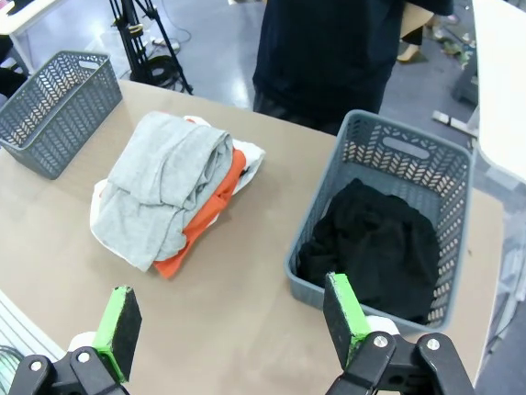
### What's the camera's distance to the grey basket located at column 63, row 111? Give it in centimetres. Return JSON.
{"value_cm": 61.0}

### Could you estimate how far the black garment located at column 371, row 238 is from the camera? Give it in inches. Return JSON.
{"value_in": 18.3}

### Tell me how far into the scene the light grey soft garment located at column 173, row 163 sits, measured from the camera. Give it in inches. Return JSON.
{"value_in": 19.3}

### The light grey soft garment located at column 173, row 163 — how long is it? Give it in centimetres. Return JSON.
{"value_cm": 24.0}

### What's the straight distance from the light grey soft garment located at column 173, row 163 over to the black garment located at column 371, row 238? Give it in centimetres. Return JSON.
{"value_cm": 31.2}

